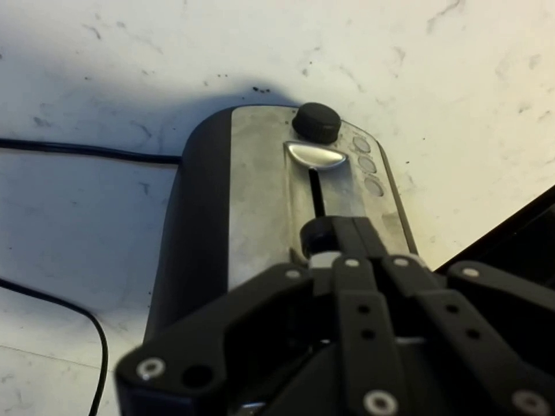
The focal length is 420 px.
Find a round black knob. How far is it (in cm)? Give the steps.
Position in the image: (315, 123)
Endpoints: (295, 116), (339, 129)
Size in the image = √((339 − 295)² + (129 − 116)²) = 46 px
True size ≈ 2.7 cm
Depth = focal length × true size ÷ size in the image = 420 × 2.7 ÷ 46 = 24.7 cm
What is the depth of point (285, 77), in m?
0.28
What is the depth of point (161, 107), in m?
0.29
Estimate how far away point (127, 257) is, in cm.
39.0
